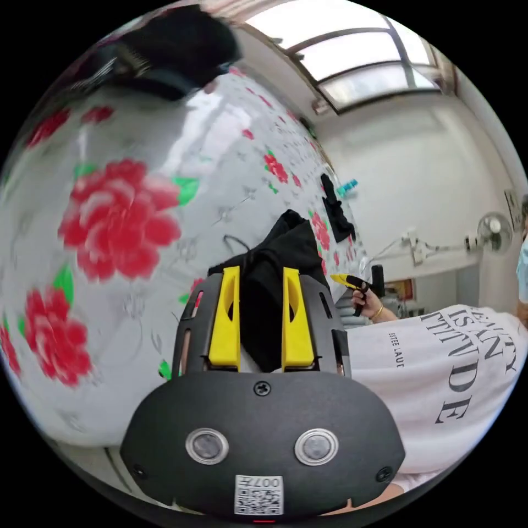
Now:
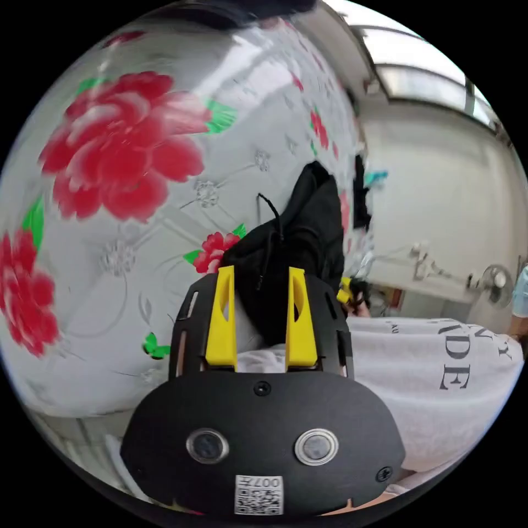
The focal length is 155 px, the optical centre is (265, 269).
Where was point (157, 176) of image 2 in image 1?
[150, 245]
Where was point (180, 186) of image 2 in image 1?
[167, 249]
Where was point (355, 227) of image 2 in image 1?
[338, 241]
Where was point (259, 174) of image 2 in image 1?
[225, 225]
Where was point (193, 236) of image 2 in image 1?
[183, 284]
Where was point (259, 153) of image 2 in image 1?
[222, 209]
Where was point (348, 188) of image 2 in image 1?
[320, 208]
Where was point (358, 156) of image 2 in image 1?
[323, 175]
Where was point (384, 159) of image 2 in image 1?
[349, 169]
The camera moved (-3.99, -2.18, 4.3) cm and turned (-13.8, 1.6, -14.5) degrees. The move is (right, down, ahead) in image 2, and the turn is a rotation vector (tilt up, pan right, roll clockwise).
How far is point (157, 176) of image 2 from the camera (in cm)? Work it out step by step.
Same point in image 1: (150, 245)
Lens distortion: too large to triangulate
Depth ≈ 10.4 cm
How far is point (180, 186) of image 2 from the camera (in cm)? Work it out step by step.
Same point in image 1: (167, 249)
Lens distortion: too large to triangulate
Depth ≈ 12.3 cm
